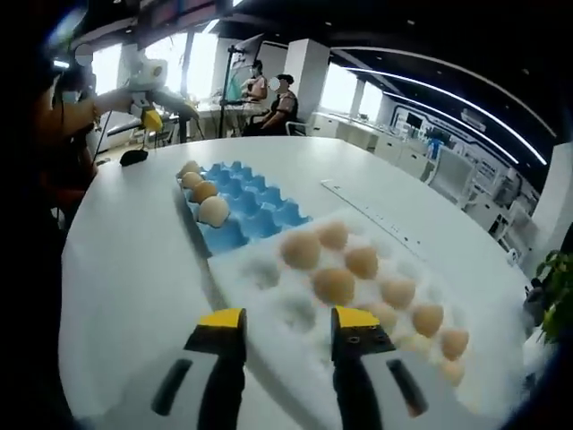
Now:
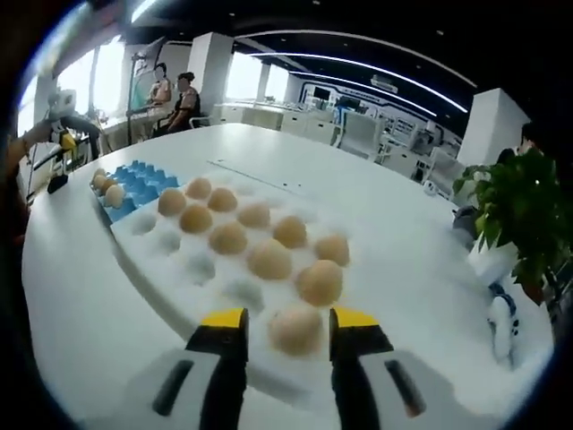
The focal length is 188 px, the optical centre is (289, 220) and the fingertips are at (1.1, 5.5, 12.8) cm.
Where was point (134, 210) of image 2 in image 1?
[244, 244]
